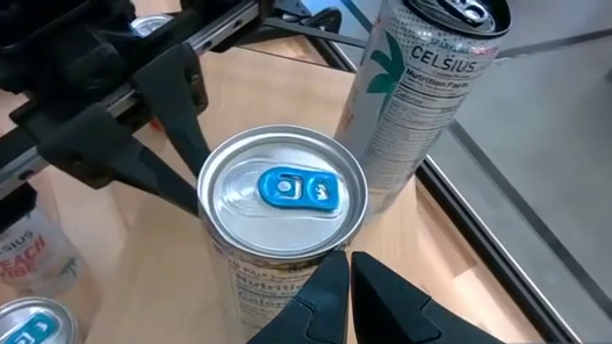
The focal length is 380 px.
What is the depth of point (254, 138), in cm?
12.3
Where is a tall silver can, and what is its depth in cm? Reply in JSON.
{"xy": [436, 36], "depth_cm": 14.9}
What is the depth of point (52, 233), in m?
0.299
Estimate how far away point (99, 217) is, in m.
0.391
